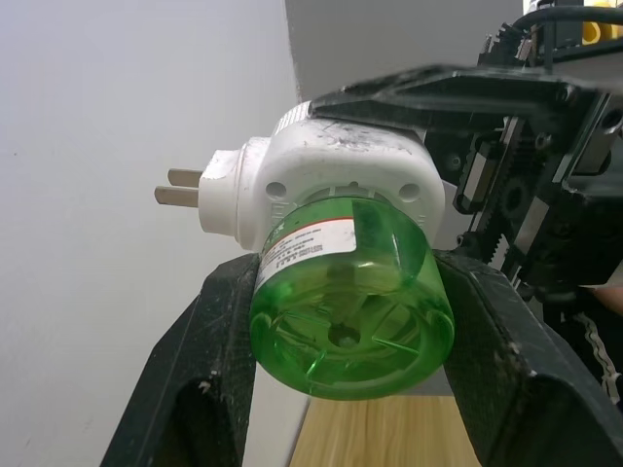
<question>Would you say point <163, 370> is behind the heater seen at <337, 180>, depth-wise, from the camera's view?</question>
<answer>No</answer>
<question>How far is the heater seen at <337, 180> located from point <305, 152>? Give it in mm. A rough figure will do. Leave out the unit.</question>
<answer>10</answer>
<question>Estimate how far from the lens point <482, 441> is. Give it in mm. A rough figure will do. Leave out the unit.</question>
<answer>68</answer>
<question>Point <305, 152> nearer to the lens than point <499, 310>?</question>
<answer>No</answer>
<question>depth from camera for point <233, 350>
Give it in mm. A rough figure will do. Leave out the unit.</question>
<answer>65</answer>
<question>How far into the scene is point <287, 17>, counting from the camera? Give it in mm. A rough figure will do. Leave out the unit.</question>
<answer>645</answer>
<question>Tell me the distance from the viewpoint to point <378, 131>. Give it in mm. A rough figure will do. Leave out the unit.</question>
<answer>95</answer>
